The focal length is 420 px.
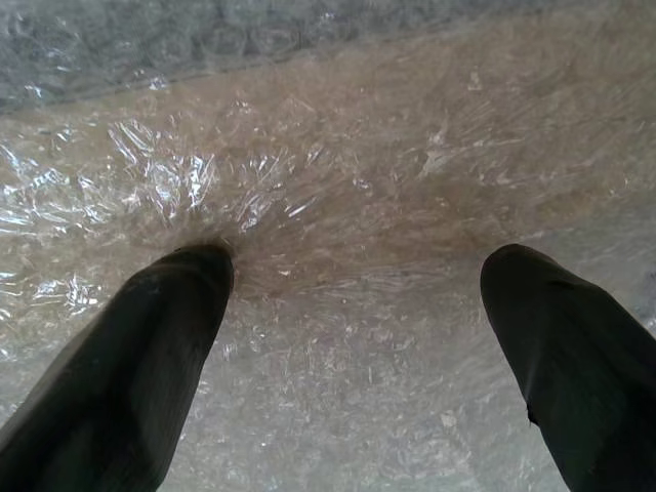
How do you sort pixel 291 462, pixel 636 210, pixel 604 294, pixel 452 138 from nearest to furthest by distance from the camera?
1. pixel 604 294
2. pixel 452 138
3. pixel 636 210
4. pixel 291 462

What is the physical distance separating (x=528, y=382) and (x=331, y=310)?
50 mm

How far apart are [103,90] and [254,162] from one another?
0.098ft

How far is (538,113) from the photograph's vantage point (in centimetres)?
8.9

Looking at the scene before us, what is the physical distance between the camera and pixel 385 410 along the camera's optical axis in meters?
0.14

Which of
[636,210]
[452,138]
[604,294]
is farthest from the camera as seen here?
[636,210]

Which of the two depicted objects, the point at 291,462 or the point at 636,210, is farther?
the point at 291,462

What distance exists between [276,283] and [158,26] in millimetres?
58

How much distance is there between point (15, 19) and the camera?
7.3cm

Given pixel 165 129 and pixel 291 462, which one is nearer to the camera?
pixel 165 129

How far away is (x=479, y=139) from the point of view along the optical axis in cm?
9.0

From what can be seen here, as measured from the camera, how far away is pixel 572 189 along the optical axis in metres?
0.10

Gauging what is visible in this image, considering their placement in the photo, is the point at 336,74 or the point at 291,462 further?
the point at 291,462

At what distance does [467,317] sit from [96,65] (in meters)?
0.11

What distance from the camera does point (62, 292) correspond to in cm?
9.3

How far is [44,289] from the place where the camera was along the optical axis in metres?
0.09

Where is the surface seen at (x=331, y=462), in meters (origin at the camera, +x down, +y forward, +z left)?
(0.079, 0.152, 0.002)

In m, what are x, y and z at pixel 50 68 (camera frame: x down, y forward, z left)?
(-0.031, 0.074, 0.051)

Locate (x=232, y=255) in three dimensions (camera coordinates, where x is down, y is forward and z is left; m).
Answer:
(0.003, 0.096, 0.024)

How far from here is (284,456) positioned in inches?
5.70

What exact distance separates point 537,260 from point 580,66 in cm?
4.1

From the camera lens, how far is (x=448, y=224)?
0.328 feet

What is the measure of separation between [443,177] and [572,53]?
0.113 ft
